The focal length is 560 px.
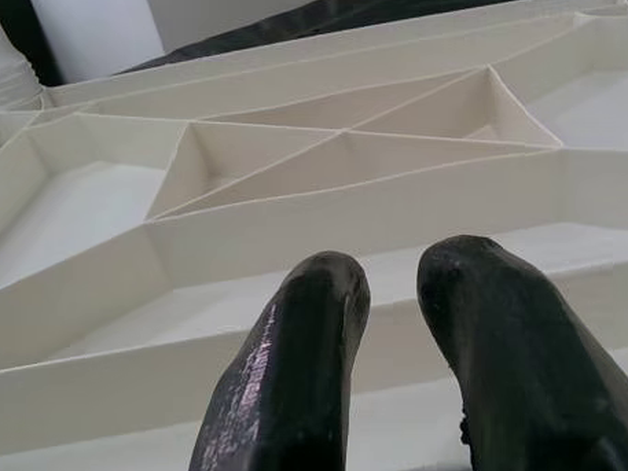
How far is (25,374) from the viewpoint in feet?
0.47

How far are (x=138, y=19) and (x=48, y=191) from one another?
0.64 meters

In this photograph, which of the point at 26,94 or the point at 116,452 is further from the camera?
the point at 26,94

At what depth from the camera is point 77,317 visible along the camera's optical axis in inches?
7.36

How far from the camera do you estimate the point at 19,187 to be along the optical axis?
1.023ft

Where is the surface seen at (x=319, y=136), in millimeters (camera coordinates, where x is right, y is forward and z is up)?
(2, 230, 41)

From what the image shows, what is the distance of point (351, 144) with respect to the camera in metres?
0.21

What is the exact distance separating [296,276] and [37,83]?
0.38m

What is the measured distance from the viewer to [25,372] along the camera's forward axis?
14.2cm

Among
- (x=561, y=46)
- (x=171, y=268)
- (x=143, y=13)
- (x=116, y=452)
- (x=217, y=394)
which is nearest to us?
(x=217, y=394)

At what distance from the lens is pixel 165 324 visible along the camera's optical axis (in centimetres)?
19.0

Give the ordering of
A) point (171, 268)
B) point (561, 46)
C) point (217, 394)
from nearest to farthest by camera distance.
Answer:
point (217, 394) → point (171, 268) → point (561, 46)

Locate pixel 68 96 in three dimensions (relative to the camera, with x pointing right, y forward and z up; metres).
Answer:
(-0.169, 0.391, 0.096)

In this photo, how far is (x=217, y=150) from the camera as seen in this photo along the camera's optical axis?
10.84 inches

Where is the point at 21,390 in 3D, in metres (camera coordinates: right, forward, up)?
(-0.072, 0.145, -0.038)

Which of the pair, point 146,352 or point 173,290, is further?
point 173,290

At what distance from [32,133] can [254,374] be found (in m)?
0.32

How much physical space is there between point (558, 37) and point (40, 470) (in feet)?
0.94

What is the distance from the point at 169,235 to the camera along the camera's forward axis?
0.19 meters

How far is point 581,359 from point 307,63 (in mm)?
278

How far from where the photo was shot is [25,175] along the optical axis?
0.32m

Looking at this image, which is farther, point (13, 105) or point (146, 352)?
point (13, 105)

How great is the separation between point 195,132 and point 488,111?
0.467ft
